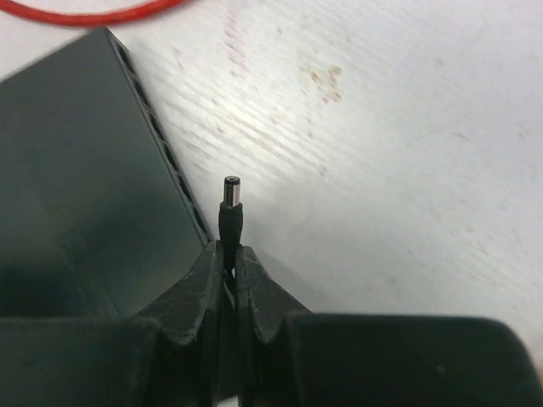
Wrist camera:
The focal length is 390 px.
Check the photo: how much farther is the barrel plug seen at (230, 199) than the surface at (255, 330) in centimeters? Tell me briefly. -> Looks like 6 cm.
